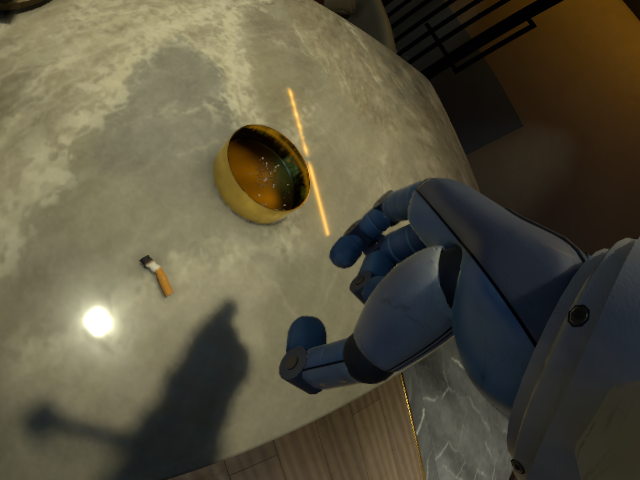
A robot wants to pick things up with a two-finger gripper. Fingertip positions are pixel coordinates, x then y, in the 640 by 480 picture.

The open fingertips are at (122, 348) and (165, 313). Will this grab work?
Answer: No

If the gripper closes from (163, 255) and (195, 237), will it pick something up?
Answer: No

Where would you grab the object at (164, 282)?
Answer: [[138, 229], [179, 323]]

